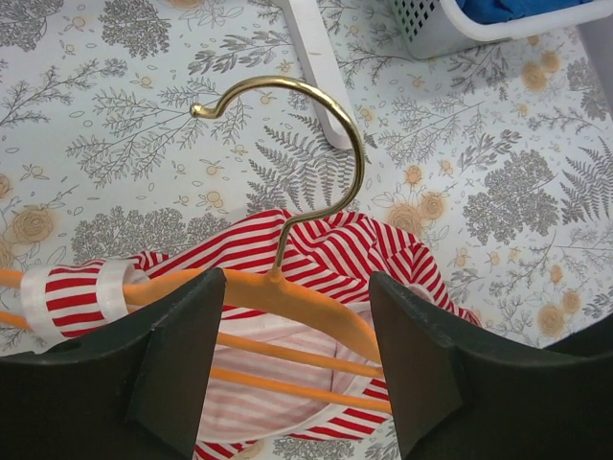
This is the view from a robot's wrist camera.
In this photo, of the point at (175, 233) and the point at (442, 201), the one closer to the camera is the point at (175, 233).
From where the picture was taken, the point at (472, 293) is about 0.406 m away.
The point at (366, 144) lies at roughly 0.388 m from the camera.
The direct distance between the point at (175, 233) and the point at (267, 376) works out to 0.142 m.
The depth of the point at (228, 41) is 0.357 m.
The point at (267, 376) appears at a camera distance of 0.276 m.
From where the picture was taken, the point at (444, 73) is about 0.430 m away.
